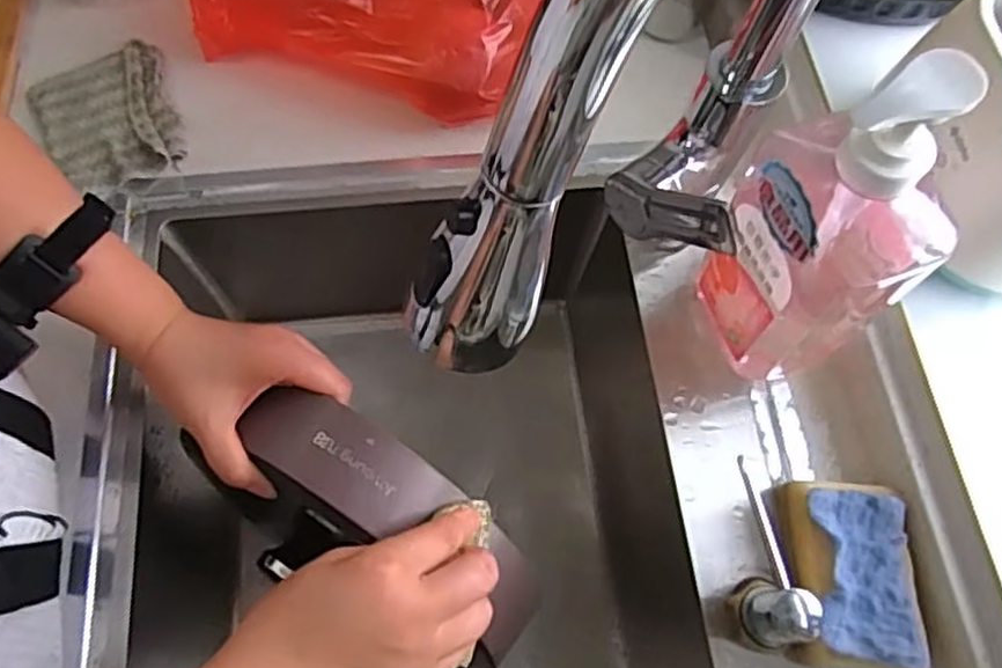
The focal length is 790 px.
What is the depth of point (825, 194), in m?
0.394
